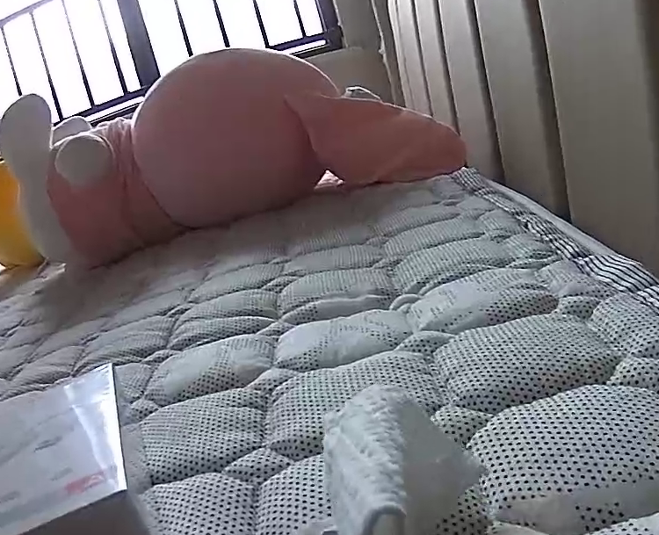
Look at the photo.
How far off is the surface at (191, 333) from whoever took this picture, in inches? -> 15.3
From this vantage point, how far off is the surface at (648, 187), in inches? -> 12.7
So which is further, the surface at (509, 394) or the surface at (177, 155)? -> surface at (177, 155)
